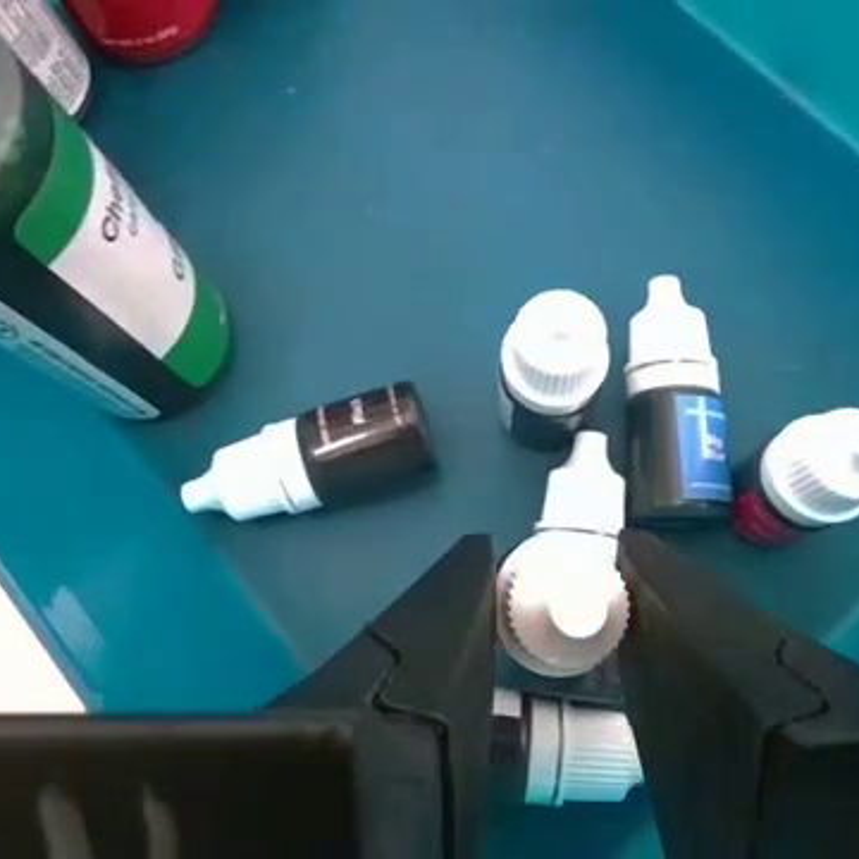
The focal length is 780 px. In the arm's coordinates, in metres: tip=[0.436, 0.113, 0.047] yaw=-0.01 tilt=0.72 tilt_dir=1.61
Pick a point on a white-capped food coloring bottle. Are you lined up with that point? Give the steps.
White-capped food coloring bottle: at (561, 604)
Going straight down, the gripper lands at: (563, 571)
Gap right in the picture ≈ -0.002 m
Gap up in the picture ≈ -0.008 m
Picture right, in the arm's axes = (cos(yaw), sin(yaw)) = (cos(-0.01), sin(-0.01)) = (1.000, -0.010)
Picture up, in the arm's axes = (-sin(yaw), cos(yaw)) = (0.010, 1.000)
Move = gap right × picture right + gap up × picture up = -0.002 × (1.000, -0.010) + (-0.008) × (0.010, 1.000) = (-0.002, -0.008) m
Target = tip + move = (0.436, 0.113) + (-0.002, -0.008) = (0.434, 0.105) m
Distance to move = √((-0.002)² + (-0.008)²) = 0.008 m
Lined up (within 0.02 m)? 0.008 < 0.02, so yes
